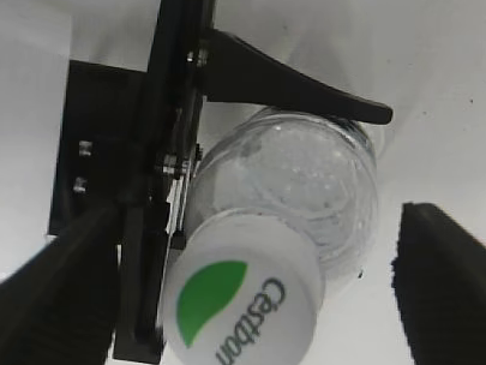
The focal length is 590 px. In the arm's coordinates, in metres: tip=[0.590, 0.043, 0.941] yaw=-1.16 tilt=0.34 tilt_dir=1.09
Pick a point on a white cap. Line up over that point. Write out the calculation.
White cap: pixel (244, 287)
Going straight down, the gripper lands at: (258, 251)
Error right in the picture ≈ -0.001 m
Error up in the picture ≈ -0.005 m
Picture right, in the arm's axes = (cos(yaw), sin(yaw)) = (cos(-1.16), sin(-1.16)) = (0.399, -0.917)
Picture up, in the arm's axes = (-sin(yaw), cos(yaw)) = (0.917, 0.399)
Move = error right · picture right + error up · picture up = -0.001 · (0.399, -0.917) + (-0.005) · (0.917, 0.399) = (-0.005, -0.001) m
Target = tip + move = (0.590, 0.043) + (-0.005, -0.001) = (0.585, 0.042) m
Distance to move = √((-0.005)² + (-0.001)²) = 0.005 m
Lined up already (within 0.02 m)? 0.005 < 0.02, so yes
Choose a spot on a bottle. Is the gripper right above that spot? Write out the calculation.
Bottle: pixel (233, 333)
Going straight down, the gripper lands at: (258, 251)
Error right in the picture ≈ -0.003 m
Error up in the picture ≈ -0.014 m
Picture right, in the arm's axes = (cos(yaw), sin(yaw)) = (cos(-1.16), sin(-1.16)) = (0.399, -0.917)
Picture up, in the arm's axes = (-sin(yaw), cos(yaw)) = (0.917, 0.399)
Move = error right · picture right + error up · picture up = -0.003 · (0.399, -0.917) + (-0.014) · (0.917, 0.399) = (-0.014, -0.003) m
Target = tip + move = (0.590, 0.043) + (-0.014, -0.003) = (0.576, 0.040) m
Distance to move = √((-0.014)² + (-0.003)²) = 0.014 m
Lined up (within 0.02 m)? 0.014 < 0.02, so yes
